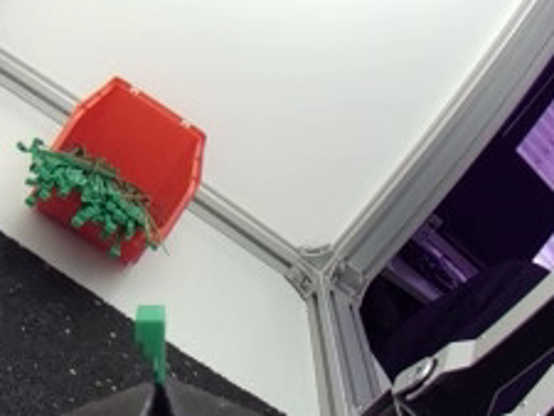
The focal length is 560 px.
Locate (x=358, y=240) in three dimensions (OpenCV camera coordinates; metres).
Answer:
(0.128, 0.049, 0.869)

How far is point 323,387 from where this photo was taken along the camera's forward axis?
638 millimetres

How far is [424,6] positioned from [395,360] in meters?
0.715

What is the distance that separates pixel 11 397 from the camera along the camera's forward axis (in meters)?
0.321

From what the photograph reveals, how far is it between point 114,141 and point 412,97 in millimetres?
450

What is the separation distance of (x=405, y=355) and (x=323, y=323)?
456 mm

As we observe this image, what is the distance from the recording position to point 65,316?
0.427 m

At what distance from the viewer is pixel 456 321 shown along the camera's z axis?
1096mm

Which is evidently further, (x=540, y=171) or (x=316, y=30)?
(x=540, y=171)

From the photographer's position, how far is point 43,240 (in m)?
0.510

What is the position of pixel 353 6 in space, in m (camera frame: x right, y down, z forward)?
(0.121, -0.294, 0.782)

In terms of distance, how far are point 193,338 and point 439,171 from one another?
0.481 metres

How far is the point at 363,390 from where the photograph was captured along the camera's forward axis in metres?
0.647

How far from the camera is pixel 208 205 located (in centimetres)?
84.2

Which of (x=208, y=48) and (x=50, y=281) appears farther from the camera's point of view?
(x=208, y=48)

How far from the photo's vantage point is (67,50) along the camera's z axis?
2.554ft

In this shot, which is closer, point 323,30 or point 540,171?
point 323,30
